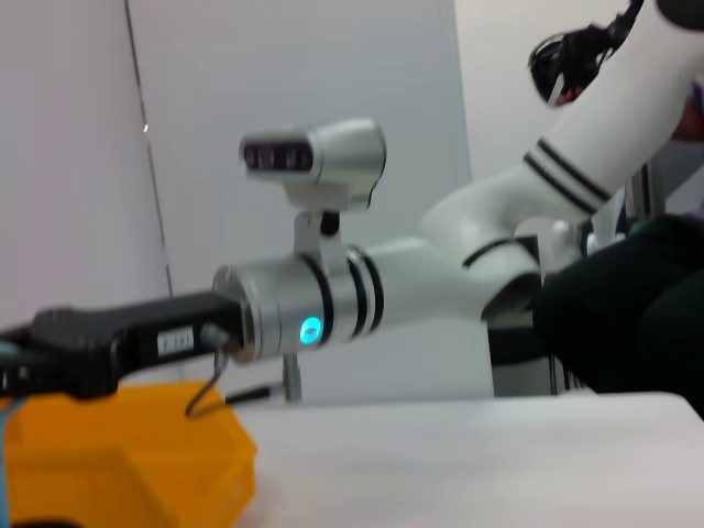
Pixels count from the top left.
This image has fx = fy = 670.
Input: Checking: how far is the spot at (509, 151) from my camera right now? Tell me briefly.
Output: 98.2in from the camera.
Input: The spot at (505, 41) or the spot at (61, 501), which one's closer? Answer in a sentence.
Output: That would be the spot at (61, 501).
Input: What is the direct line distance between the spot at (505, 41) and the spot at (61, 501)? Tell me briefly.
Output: Approximately 93.2in.
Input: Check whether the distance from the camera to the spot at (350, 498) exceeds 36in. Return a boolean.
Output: false
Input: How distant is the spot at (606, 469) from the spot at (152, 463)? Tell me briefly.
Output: Straight line: 15.0in.
